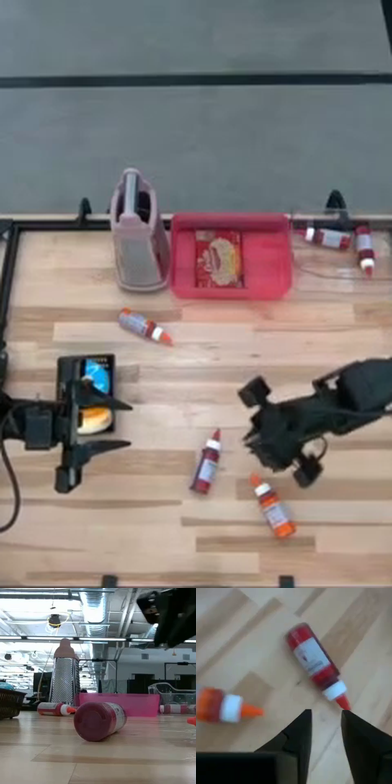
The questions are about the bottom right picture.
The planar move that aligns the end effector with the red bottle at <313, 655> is 0.7cm to the left and 1.7cm up.
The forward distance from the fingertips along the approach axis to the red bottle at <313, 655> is 10.9cm.
